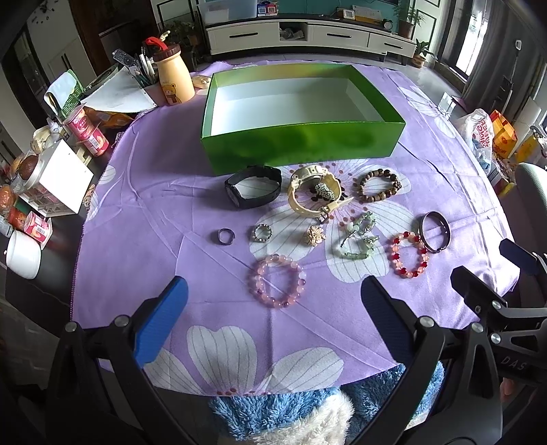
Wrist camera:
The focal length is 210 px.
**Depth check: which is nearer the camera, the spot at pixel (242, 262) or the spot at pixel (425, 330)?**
spot at pixel (425, 330)

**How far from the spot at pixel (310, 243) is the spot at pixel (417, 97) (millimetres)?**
532

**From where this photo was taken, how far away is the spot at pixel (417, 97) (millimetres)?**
405

